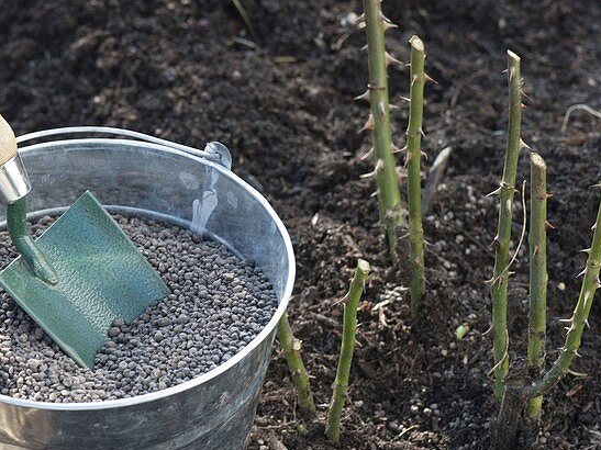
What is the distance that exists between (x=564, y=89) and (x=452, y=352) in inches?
39.4

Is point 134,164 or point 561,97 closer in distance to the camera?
point 134,164

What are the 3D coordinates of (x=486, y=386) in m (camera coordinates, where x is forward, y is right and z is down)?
(2.26, 0.36, 0.31)

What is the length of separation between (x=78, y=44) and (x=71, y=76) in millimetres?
82

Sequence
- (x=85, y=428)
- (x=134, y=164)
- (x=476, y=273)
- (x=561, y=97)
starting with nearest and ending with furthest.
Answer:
(x=85, y=428) < (x=134, y=164) < (x=476, y=273) < (x=561, y=97)

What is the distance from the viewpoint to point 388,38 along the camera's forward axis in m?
3.10

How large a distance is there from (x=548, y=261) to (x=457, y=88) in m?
0.62

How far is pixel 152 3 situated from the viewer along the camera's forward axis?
3042 millimetres

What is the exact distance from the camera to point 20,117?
9.45ft

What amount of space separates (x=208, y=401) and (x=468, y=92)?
1.52m

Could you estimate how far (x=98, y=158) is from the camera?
2.07 m

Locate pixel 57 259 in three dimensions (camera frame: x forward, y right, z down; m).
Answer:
(1.93, -0.40, 0.06)

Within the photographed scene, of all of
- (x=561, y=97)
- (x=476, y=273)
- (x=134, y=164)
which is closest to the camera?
(x=134, y=164)

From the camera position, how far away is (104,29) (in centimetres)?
299

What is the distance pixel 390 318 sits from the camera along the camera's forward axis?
2372 millimetres

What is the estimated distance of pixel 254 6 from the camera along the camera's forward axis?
3.08m

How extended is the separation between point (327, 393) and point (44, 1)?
139cm

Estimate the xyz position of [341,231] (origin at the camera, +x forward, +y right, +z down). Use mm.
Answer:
(2527, 87, 13)

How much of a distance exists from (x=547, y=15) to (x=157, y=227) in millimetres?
1564

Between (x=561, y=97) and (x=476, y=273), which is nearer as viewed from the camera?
(x=476, y=273)

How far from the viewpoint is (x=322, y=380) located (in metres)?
2.31

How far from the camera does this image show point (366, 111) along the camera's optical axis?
115 inches

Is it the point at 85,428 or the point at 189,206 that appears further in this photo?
the point at 189,206
